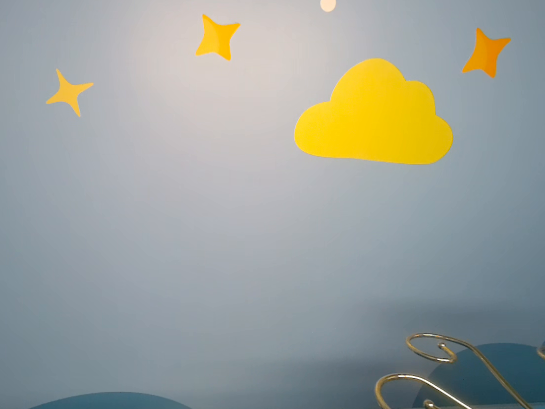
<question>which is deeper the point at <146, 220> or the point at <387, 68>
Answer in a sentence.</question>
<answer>Looking at the point at <146, 220> and the point at <387, 68>, the one further back is the point at <387, 68>.</answer>
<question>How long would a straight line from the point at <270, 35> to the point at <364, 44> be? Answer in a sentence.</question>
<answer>The actual distance between the point at <270, 35> and the point at <364, 44> is close to 134 mm.</answer>
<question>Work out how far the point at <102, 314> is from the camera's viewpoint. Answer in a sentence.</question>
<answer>The camera sees the point at <102, 314> at a depth of 436 mm.</answer>
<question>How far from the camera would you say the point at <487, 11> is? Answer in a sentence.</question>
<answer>The point at <487, 11> is at a depth of 573 mm.</answer>
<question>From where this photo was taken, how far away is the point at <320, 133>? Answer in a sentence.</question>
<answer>The distance between the lens and the point at <320, 133> is 515 mm.</answer>
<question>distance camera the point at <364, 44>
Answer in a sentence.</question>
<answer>From where the picture was taken, the point at <364, 44> is about 518 mm away.</answer>
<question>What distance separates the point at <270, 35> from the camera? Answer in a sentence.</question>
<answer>The depth at the point at <270, 35> is 471 mm.</answer>
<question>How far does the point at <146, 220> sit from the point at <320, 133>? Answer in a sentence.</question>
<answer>In the real scene, the point at <320, 133> and the point at <146, 220> are separated by 274 mm, point to point.</answer>
